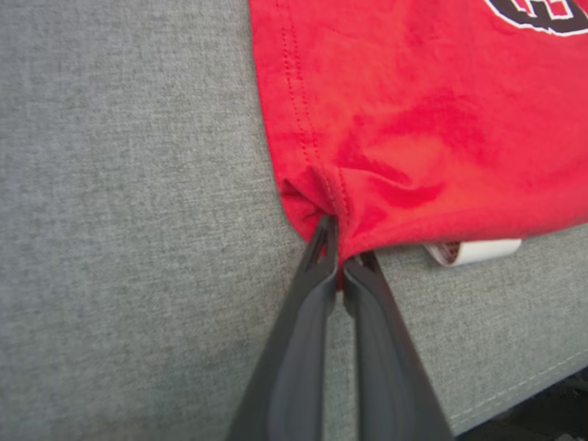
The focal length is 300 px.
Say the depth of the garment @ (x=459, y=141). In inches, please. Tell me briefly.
Along the camera's viewing axis, the garment @ (x=459, y=141) is 4.9 in out.
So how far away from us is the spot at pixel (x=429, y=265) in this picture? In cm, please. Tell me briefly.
The estimated depth of the spot at pixel (x=429, y=265) from the camera is 11.4 cm.
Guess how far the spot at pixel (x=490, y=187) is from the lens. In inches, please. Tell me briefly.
In camera coordinates, the spot at pixel (x=490, y=187) has a depth of 4.7 in.
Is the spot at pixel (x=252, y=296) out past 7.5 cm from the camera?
yes
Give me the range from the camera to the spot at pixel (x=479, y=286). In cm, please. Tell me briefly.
Along the camera's viewing axis, the spot at pixel (x=479, y=286) is 11.6 cm out.
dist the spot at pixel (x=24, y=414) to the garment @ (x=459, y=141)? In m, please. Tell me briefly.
Taking depth into account, the spot at pixel (x=24, y=414) and the garment @ (x=459, y=141) are 0.171 m apart.
